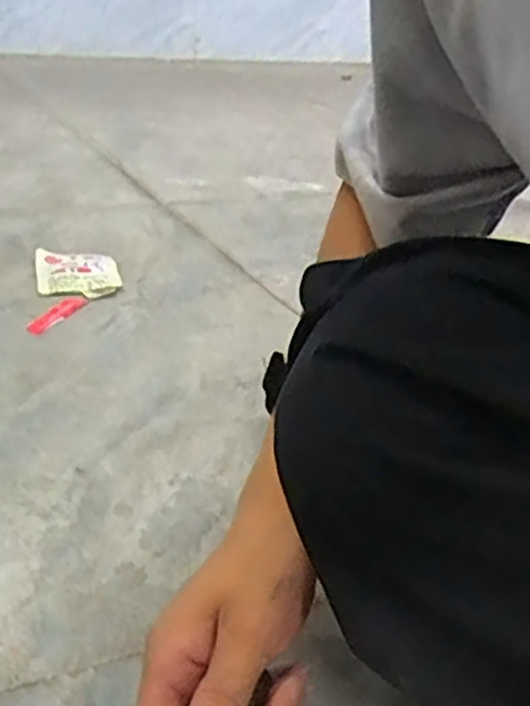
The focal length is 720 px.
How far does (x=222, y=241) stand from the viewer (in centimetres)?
96.8

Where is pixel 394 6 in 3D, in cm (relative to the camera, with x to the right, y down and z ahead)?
(4.4, -11.9, 27.6)

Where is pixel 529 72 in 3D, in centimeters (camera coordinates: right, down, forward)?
(7.6, -7.9, 22.8)

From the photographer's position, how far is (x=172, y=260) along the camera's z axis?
88.5cm

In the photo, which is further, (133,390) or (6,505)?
(133,390)

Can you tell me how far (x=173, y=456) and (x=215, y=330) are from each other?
22.2cm

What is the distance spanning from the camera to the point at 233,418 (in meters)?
0.557

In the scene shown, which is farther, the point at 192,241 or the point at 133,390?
the point at 192,241

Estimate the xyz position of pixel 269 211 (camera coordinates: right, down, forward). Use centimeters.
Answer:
(0.4, -20.0, 109.2)

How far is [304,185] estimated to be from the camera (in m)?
1.238

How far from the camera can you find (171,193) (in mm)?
1137

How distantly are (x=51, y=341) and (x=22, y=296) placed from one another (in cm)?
11.2

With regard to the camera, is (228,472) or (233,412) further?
(233,412)

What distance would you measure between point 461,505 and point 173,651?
126 millimetres

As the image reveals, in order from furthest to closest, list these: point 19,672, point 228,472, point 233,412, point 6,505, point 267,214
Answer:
point 267,214
point 233,412
point 228,472
point 6,505
point 19,672

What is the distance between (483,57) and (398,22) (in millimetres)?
44

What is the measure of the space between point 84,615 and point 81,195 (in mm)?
841

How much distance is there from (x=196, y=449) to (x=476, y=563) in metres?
0.303

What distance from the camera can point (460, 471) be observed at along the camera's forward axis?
0.239 metres

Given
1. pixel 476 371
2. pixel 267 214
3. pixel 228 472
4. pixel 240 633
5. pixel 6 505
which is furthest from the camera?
pixel 267 214

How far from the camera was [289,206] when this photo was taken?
112.6 centimetres

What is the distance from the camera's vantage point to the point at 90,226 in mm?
958

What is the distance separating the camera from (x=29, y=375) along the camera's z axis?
596mm
